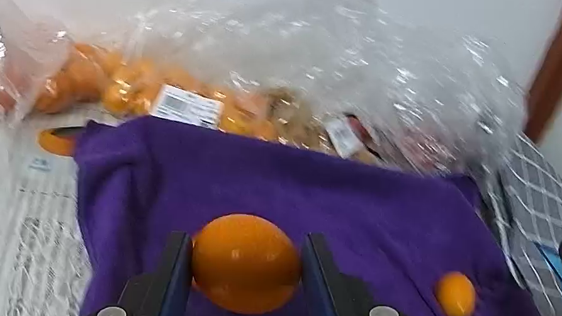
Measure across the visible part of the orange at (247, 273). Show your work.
Actual size ≈ 3.1 cm
Endpoints: (247, 214), (247, 314)
Apparent size = 314 - 214 = 100 px
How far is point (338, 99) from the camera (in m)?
0.397
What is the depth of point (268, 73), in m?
0.397
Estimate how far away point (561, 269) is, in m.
0.328
